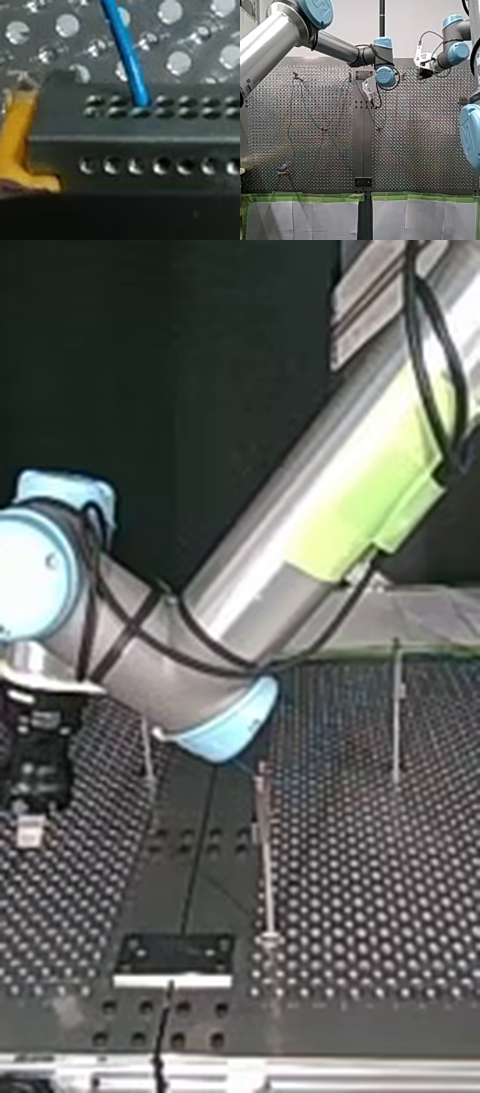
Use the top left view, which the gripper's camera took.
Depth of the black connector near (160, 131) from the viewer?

I'd estimate 0.120 meters.

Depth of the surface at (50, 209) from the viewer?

I'd estimate 0.088 meters.

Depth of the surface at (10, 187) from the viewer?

I'd estimate 0.122 meters.

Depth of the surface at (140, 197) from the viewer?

I'd estimate 0.089 meters.

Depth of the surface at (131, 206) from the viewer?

I'd estimate 0.088 meters.

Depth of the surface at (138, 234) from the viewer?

I'd estimate 0.083 meters.

